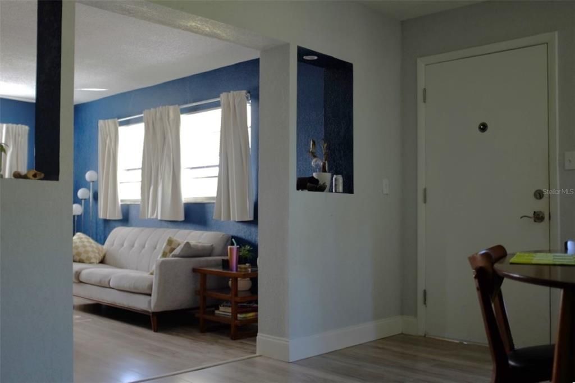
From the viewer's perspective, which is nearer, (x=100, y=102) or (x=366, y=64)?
(x=366, y=64)

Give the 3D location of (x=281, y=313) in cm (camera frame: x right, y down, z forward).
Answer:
(-4, 79, 387)

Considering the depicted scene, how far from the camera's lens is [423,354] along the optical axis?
4047mm

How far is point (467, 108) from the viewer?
14.6 feet

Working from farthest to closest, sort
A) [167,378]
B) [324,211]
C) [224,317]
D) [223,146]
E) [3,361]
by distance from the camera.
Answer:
[223,146], [224,317], [324,211], [167,378], [3,361]

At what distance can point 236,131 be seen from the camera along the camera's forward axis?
5.74 meters

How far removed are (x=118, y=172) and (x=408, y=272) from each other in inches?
165

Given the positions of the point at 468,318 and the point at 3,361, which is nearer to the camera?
the point at 3,361

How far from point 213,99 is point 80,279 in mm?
2280

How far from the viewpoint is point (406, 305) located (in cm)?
473

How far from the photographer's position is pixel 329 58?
4203 millimetres

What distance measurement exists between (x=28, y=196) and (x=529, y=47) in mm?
3349

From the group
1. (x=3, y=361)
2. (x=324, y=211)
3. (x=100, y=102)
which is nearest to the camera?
(x=3, y=361)

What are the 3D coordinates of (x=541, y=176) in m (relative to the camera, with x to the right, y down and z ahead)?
(1.73, -0.11, 4.06)

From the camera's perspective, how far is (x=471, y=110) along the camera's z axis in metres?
4.42

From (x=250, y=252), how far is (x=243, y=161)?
34.4 inches

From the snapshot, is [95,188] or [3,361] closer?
[3,361]

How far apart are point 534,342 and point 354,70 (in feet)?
7.45

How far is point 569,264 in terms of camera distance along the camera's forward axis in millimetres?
1899

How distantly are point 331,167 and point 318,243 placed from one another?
60 centimetres

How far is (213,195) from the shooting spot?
612 centimetres

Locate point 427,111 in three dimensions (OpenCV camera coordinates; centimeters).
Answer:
(110, -63, 466)

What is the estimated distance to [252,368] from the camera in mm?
3650
